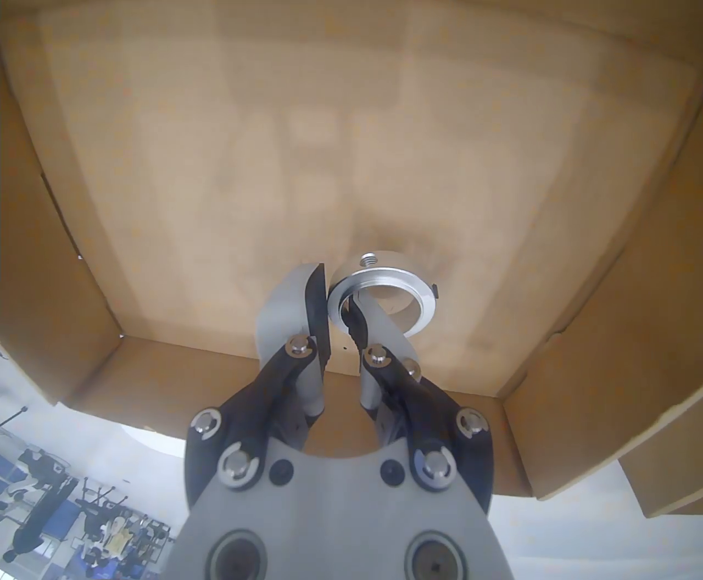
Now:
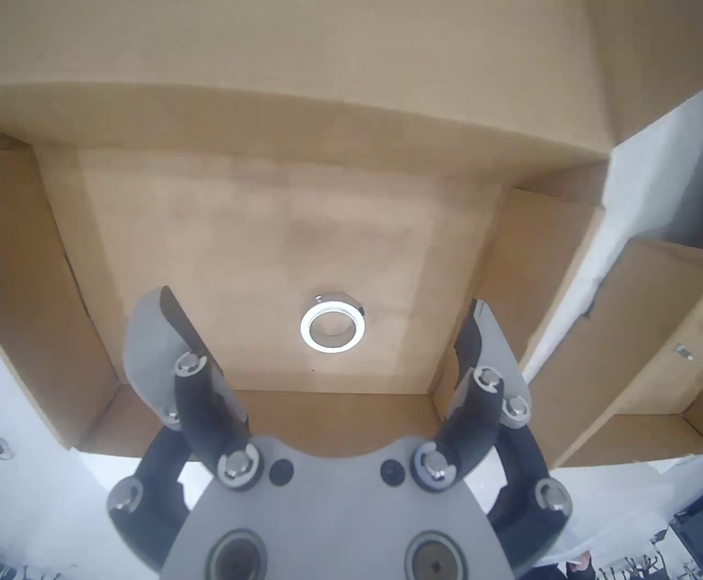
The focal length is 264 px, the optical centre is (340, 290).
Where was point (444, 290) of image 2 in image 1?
[566, 254]
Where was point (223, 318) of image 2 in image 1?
[233, 268]
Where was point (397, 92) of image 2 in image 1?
out of view
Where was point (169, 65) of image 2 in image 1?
out of view
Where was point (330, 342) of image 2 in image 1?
hidden
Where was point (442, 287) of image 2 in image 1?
[564, 249]
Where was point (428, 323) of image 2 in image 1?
[526, 303]
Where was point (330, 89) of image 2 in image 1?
out of view
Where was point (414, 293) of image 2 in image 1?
[516, 254]
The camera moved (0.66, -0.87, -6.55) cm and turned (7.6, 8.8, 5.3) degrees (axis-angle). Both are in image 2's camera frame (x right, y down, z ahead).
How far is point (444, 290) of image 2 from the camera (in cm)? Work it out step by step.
In image 1: (566, 254)
Lens distortion: too large to triangulate
Depth: about 20.4 cm
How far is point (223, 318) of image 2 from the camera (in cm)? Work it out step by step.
In image 1: (233, 268)
Lens distortion: small
Without the rotation = (233, 268) rotated by (-7.6, -8.8, -5.3) degrees = (182, 316)
Disparity in x = 182 - 223 = -41 px
Pixels from centre = 182 - 340 = -158 px
Depth = (focal length * move right - pixels from centre * move ahead) / disparity = (264 * 0.66 - (-158) * (-6.55)) / (-41) = (174.24 - 1034.9) / (-41) = -860.66 / (-41) = 21.0 cm
